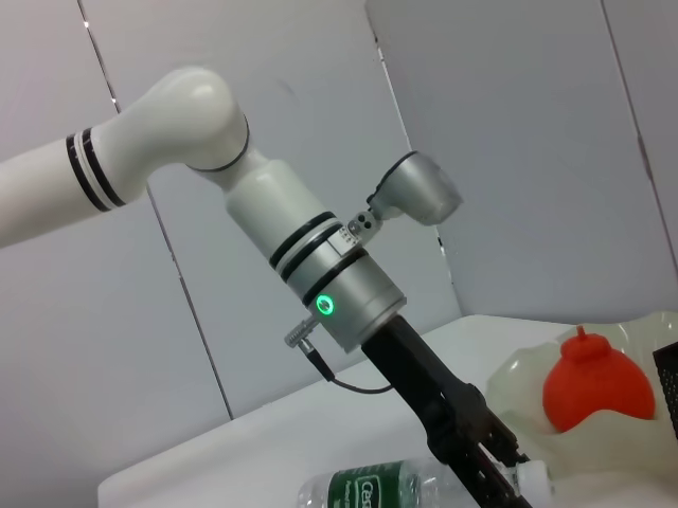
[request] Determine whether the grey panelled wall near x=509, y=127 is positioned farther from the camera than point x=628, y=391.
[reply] yes
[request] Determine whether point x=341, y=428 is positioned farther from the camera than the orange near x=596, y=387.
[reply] yes
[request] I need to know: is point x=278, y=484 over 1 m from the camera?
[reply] no
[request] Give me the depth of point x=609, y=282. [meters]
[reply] Looks like 0.750 m.
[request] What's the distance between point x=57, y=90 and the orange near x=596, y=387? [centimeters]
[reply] Just about 72.4 cm.
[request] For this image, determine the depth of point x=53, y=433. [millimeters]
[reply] Point x=53, y=433 sits about 836 mm away.
